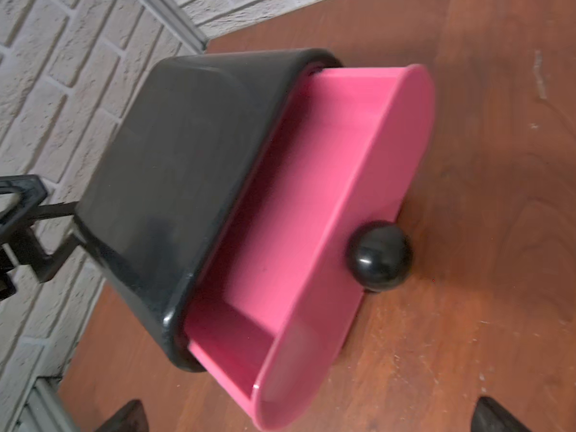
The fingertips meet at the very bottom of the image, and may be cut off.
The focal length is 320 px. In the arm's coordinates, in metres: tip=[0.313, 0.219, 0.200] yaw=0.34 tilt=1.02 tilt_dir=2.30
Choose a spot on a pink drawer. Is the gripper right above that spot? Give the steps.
Pink drawer: at (315, 189)
Where the gripper would land: (447, 407)
Offset right in the image: about -0.031 m
Offset up in the image: about 0.112 m
Image right, in the arm's axes = (cos(yaw), sin(yaw)) = (cos(0.34), sin(0.34)) = (0.943, 0.333)
Image up, in the arm's axes = (-sin(yaw), cos(yaw)) = (-0.333, 0.943)
Move = offset right * image right + offset up * image up = -0.031 * (0.943, 0.333) + 0.112 * (-0.333, 0.943) = (-0.067, 0.095) m
Target = tip + move = (0.313, 0.219) + (-0.067, 0.095) = (0.246, 0.314) m
Length of the move = sqrt((-0.067)^2 + 0.095^2) = 0.116 m
Lined up (within 0.02 m)? 0.116 >= 0.02, so no
